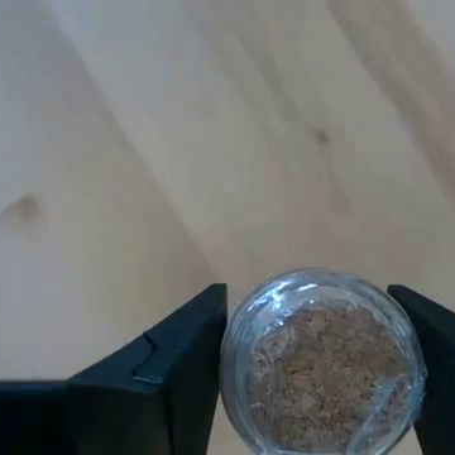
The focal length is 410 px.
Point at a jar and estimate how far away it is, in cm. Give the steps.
Position in the image: (324, 372)
Opposite edges: (221, 361), (422, 361)
Size in the image = 422 - 221 = 201 px
Actual size ~ 3.8 cm
Distance from the camera = focal length * actual size / size in the image = 410 * 3.8 / 201 = 7.8 cm
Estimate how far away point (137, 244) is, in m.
0.163
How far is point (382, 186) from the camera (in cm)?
15.9
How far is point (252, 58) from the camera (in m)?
0.159
